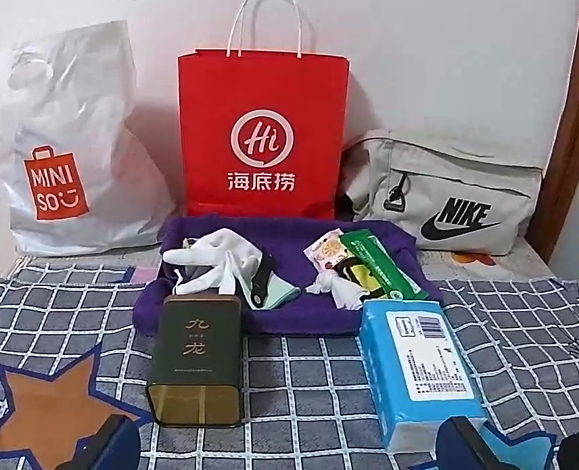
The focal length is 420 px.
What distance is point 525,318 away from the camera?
521 mm

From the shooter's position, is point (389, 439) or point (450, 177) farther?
point (450, 177)

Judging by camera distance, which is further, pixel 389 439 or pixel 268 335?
pixel 268 335

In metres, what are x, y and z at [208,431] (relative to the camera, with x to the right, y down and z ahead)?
(-0.074, 0.175, 0.338)

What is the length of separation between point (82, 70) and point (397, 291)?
462 millimetres

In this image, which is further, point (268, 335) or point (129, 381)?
point (268, 335)

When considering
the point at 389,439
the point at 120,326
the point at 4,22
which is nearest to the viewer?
the point at 389,439

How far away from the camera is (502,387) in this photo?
0.40 metres

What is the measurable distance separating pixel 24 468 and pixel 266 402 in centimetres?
24.3

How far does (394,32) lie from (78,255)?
0.61m

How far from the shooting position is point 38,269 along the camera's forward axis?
51.8cm

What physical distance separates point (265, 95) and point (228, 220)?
0.19m

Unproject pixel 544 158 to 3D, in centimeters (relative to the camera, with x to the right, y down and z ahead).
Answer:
(53.5, -18.4, 75.5)

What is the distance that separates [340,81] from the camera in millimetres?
541

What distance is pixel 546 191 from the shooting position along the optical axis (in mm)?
774

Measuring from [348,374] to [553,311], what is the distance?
369 millimetres

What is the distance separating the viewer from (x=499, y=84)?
0.67m

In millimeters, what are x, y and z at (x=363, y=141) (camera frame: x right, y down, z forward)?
(113, -148, 629)

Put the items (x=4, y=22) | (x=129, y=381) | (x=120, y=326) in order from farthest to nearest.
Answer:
(x=4, y=22), (x=120, y=326), (x=129, y=381)

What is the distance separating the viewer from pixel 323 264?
22.13 inches

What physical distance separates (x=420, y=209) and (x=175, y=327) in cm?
41.6

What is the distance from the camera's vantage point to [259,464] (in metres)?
0.31

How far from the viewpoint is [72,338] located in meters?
0.42
